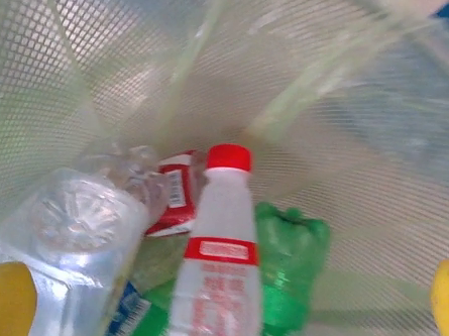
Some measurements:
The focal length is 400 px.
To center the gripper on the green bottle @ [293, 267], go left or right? right
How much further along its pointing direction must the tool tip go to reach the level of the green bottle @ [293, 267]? 128 millimeters
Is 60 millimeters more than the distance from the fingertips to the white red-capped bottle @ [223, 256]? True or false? false
